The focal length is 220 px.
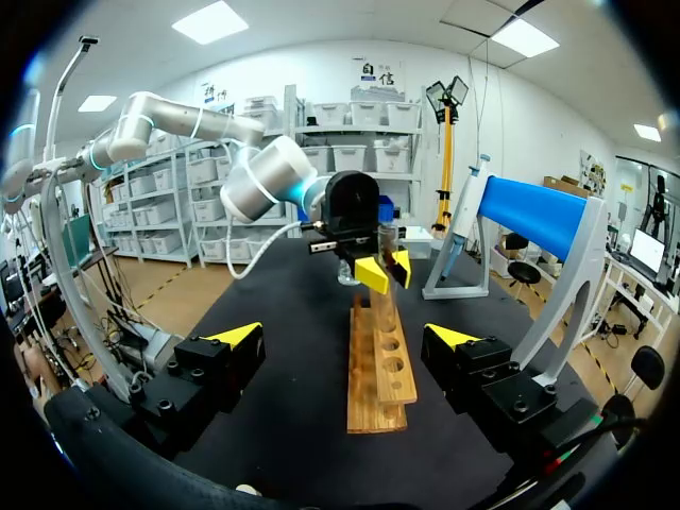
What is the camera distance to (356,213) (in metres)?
0.29

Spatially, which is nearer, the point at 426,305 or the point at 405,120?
the point at 426,305

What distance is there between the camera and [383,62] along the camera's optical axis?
5.971 ft

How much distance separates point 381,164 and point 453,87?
0.92m

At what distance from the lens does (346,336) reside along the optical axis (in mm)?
357

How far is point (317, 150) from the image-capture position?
1.81m

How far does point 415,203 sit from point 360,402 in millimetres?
2227

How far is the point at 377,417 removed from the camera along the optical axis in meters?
0.20

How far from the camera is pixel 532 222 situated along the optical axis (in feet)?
0.63

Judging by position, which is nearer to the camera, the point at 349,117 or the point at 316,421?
the point at 316,421

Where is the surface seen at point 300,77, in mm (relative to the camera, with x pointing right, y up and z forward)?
(-491, 1901, 1921)

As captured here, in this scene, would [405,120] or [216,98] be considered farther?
[216,98]

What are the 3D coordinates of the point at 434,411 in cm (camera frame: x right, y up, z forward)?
(11.1, -20.3, 20.7)

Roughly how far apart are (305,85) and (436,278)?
8.125 ft

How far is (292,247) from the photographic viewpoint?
2.476ft

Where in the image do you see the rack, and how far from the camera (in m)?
(377, 371), 0.194 m

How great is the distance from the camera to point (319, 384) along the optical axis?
26.4 centimetres

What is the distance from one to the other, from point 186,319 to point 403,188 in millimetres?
2458
